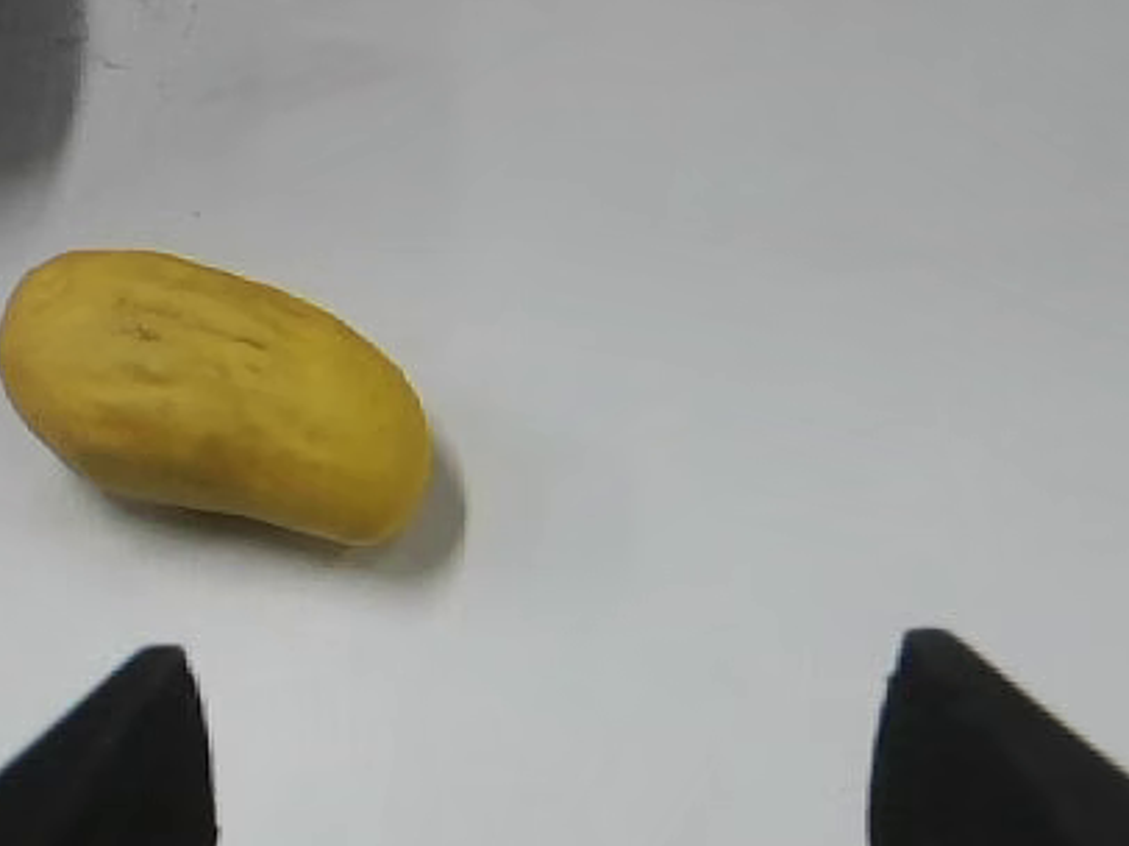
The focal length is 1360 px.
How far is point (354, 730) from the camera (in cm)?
33.0
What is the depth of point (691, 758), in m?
0.327
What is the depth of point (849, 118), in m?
0.422
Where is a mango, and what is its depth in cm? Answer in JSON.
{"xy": [209, 396], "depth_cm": 31.5}
